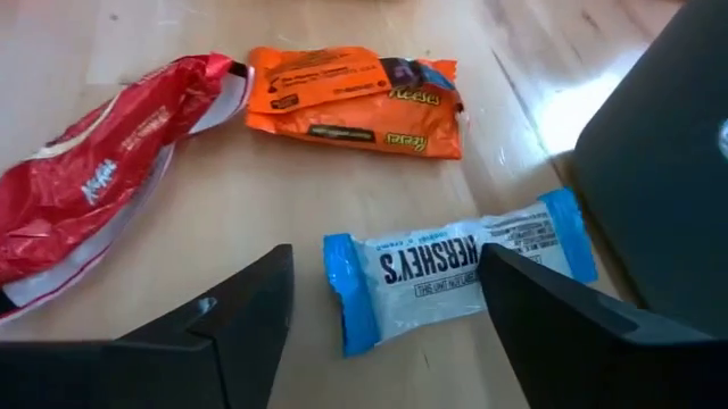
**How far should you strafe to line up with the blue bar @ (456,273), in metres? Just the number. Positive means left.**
-0.016

